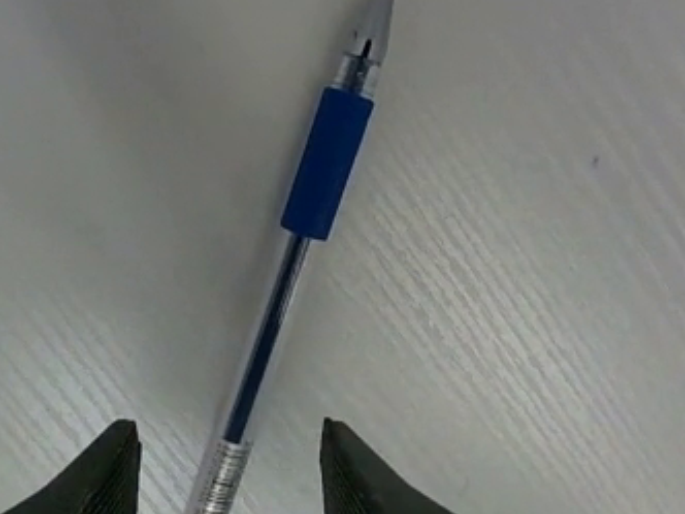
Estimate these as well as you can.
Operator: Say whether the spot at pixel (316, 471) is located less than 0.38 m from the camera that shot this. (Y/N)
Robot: Y
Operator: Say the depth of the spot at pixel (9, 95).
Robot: 0.161 m.
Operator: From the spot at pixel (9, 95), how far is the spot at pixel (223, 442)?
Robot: About 0.087 m.
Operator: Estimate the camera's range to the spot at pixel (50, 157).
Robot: 0.163 m, roughly.
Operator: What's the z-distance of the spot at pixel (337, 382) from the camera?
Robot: It's 0.178 m away.
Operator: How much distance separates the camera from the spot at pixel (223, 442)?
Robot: The spot at pixel (223, 442) sits about 0.176 m away.
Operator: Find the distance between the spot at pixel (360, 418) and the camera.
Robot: Somewhere near 0.180 m.
